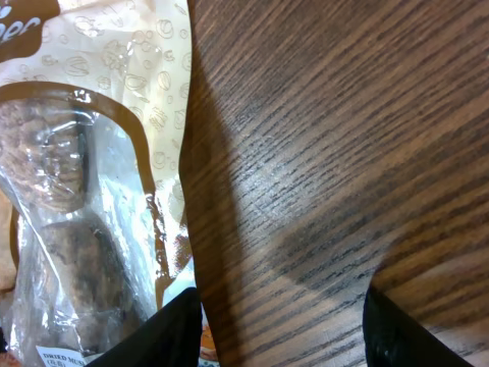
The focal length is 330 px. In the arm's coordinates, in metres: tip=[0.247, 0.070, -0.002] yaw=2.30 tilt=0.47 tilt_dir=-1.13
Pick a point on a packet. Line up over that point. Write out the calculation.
Packet: at (76, 64)
Where the gripper would land: (300, 281)
Gap right in the image ≈ -0.068 m
Gap up in the image ≈ 0.065 m
Image right, in the arm's axes = (cos(yaw), sin(yaw)) = (cos(2.30), sin(2.30)) = (-0.666, 0.746)
Image up, in the arm's axes = (-sin(yaw), cos(yaw)) = (-0.746, -0.666)
Move = gap right × image right + gap up × image up = -0.068 × (-0.666, 0.746) + 0.065 × (-0.746, -0.666) = (-0.003, -0.094) m
New position = tip + move = (0.247, 0.070) + (-0.003, -0.094) = (0.244, -0.024) m
Distance to move = √((-0.003)² + (-0.094)²) = 0.094 m
Already lined up (within 0.02 m)? 0.094 ≥ 0.02, so no
